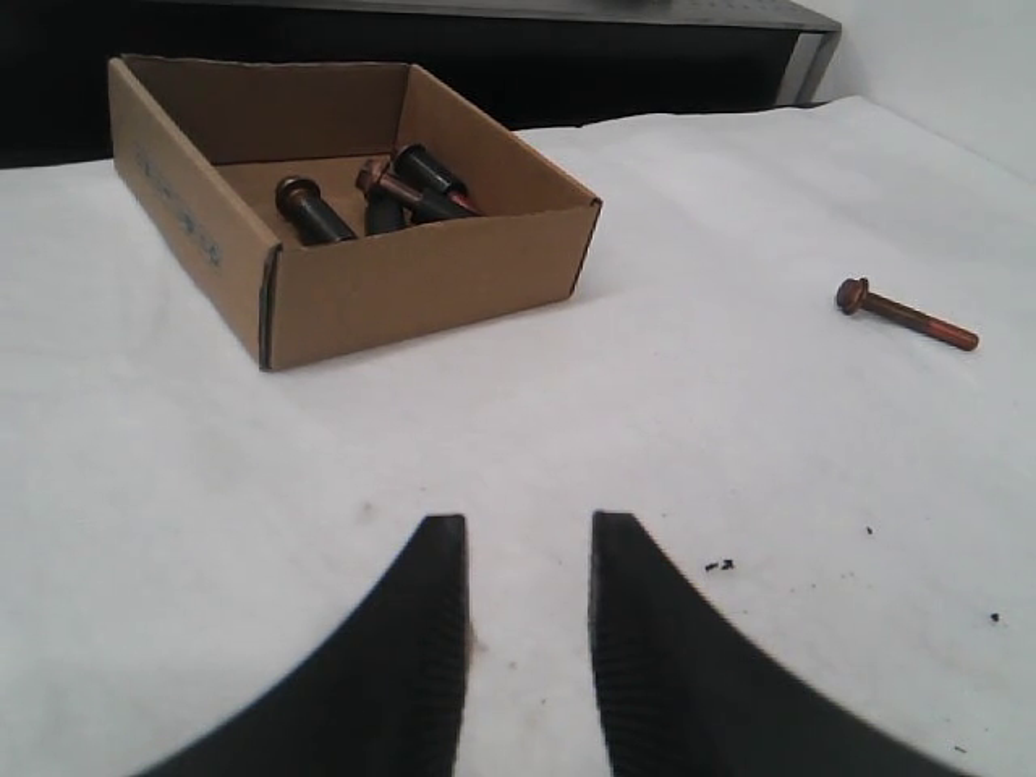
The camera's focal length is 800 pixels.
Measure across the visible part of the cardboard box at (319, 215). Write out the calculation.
True span ≈ 18.3 cm
Opposite edges: (147, 211), (594, 223)
Span in pixels = sqrt((594 - 147)^2 + (223 - 211)^2) = 447 px
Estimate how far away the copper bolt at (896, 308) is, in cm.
39.7
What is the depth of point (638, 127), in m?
0.58
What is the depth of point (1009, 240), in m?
0.56
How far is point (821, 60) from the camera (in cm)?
79.1
